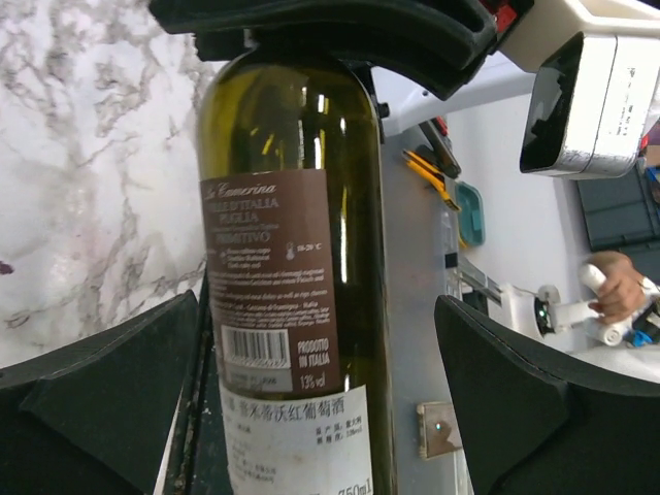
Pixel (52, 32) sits 30.1 centimetres from the camera.
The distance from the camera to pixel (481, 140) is 247.1 centimetres.
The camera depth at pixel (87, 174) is 30.1 centimetres.
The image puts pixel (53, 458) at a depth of 7.3 centimetres.
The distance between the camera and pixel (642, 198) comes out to 176.2 centimetres.
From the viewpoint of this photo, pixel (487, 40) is 12.1 centimetres away.
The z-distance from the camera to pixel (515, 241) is 217.4 centimetres.
